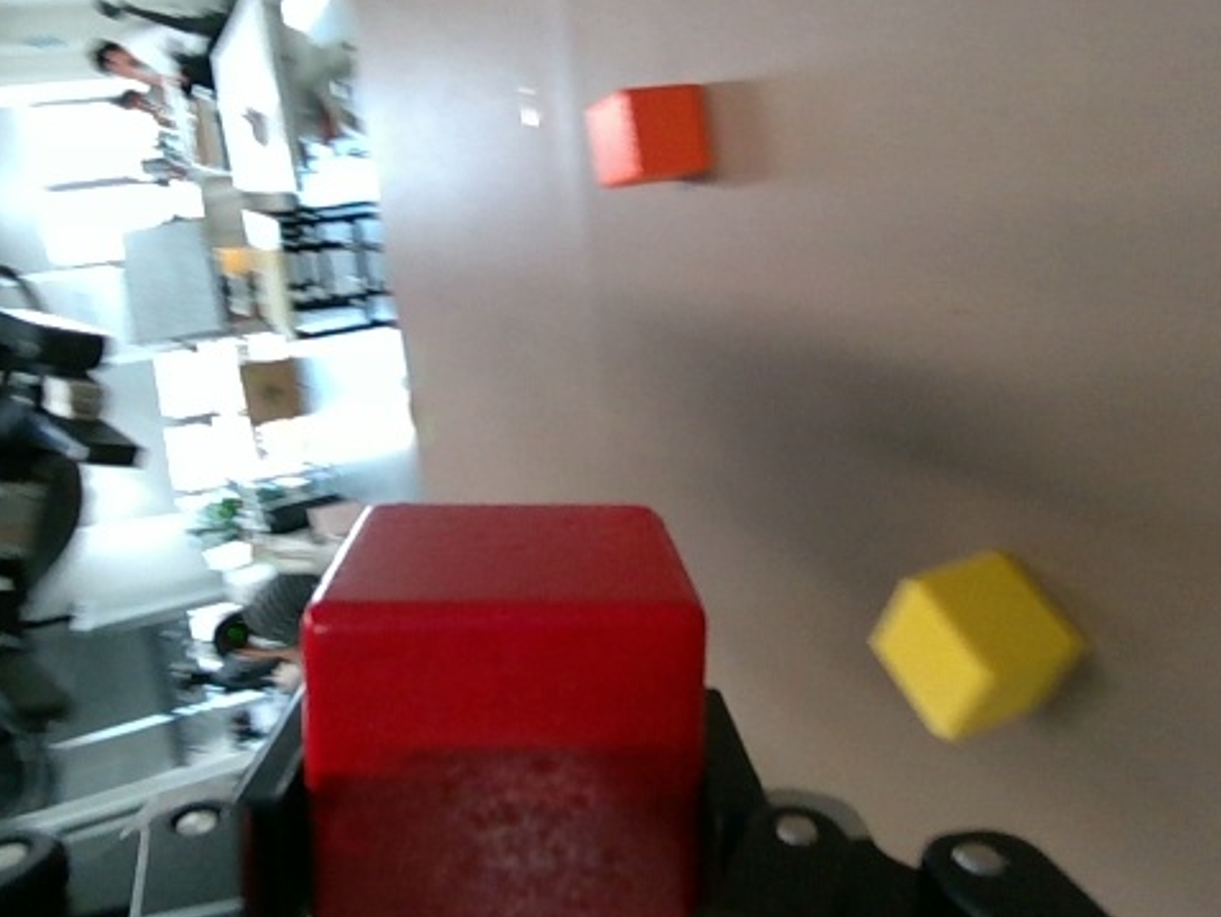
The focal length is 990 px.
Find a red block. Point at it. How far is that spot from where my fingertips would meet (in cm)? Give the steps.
Where the fingertips would meet: at (520, 739), depth ≈ 16.4 cm
Red block: at (504, 657), depth ≈ 12.1 cm
Ahead = object depth − fingertip depth = 12.1 − 16.4 = -4.3 cm
Right of the fingertips ≈ 0.1 cm
Down from the fingertips ≈ -2.6 cm
Total distance = √(ahead² + right² + down²) = √((-4.3)² + 0.1² + (-2.6)²) = 5.0 cm
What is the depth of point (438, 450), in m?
1.36
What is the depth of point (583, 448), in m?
0.84
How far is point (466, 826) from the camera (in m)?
0.12
